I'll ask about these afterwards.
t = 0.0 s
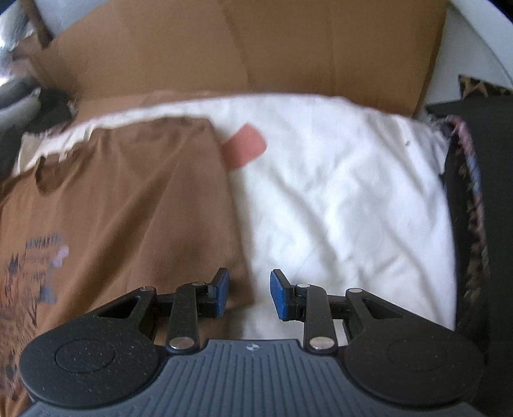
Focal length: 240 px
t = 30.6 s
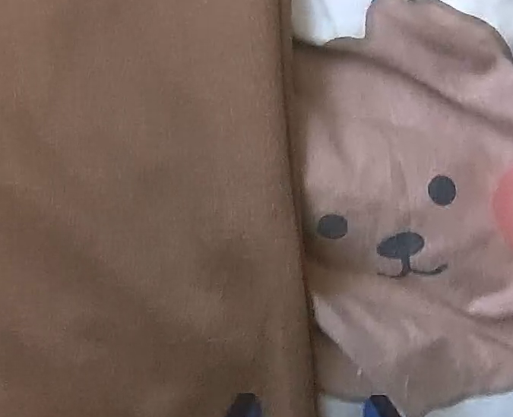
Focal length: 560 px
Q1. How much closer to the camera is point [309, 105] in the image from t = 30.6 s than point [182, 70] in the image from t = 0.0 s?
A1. 11.9 cm

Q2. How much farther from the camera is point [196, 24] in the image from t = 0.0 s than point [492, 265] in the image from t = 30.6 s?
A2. 5.3 cm

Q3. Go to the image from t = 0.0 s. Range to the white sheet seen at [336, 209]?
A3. roughly 18.6 cm

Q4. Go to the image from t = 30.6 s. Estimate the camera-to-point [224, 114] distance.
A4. roughly 19.4 cm

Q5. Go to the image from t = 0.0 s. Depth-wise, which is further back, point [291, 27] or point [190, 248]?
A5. point [291, 27]

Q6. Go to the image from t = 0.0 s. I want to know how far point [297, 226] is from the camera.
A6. roughly 18.8 cm

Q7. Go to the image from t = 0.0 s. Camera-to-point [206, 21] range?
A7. roughly 22.8 cm

